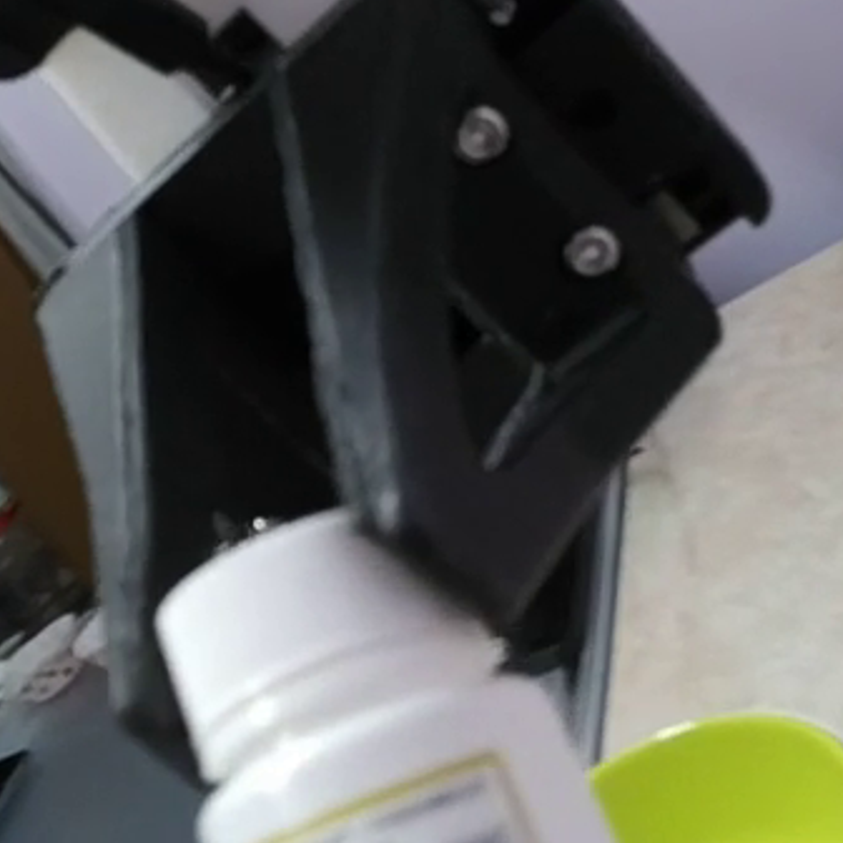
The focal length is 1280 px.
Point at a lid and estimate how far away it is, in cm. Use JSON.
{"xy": [309, 593], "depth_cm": 10.4}
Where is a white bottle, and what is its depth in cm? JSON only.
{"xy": [360, 731], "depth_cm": 9.8}
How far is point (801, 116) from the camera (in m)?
0.721
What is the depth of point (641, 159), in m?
0.185
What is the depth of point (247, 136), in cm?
17.0
